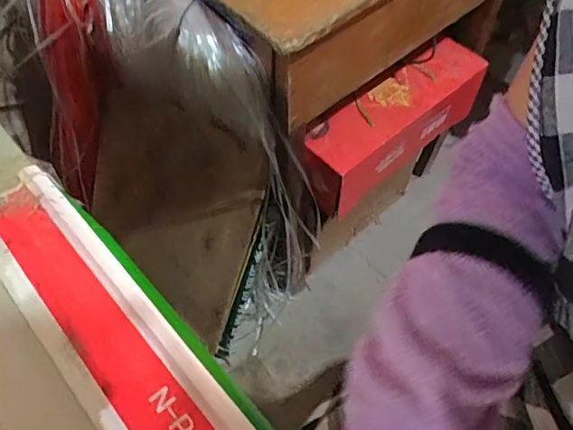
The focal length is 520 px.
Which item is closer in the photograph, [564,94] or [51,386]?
[564,94]

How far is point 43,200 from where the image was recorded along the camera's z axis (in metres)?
0.522

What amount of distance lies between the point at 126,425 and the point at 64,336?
0.096 metres

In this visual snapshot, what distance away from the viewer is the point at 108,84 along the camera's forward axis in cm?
101.1

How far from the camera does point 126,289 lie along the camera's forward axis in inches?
18.28

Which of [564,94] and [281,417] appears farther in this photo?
[281,417]

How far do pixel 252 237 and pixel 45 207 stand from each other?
0.463m

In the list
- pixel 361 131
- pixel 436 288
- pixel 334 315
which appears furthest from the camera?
pixel 334 315

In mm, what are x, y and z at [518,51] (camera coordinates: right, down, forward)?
(600, -422, 1336)

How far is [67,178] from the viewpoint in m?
1.053

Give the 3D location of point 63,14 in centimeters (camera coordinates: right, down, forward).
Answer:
(-32.3, -29.2, 74.9)

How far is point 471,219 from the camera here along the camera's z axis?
0.302 meters

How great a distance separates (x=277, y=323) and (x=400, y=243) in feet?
1.252

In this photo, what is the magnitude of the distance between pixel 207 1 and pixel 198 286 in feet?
1.756

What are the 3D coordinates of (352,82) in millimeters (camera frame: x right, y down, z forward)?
(97, -196, 764)

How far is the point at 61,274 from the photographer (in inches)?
18.61

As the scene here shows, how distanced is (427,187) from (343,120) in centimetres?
50.5

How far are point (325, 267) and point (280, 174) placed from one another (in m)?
0.453

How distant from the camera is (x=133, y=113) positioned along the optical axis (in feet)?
3.048

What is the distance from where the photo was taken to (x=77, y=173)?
1.047 m

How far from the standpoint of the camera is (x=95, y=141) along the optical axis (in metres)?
1.005

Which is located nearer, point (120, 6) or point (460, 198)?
point (460, 198)

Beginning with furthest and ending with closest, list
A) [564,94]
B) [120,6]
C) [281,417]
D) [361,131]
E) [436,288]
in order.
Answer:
[281,417] > [361,131] > [120,6] > [436,288] > [564,94]
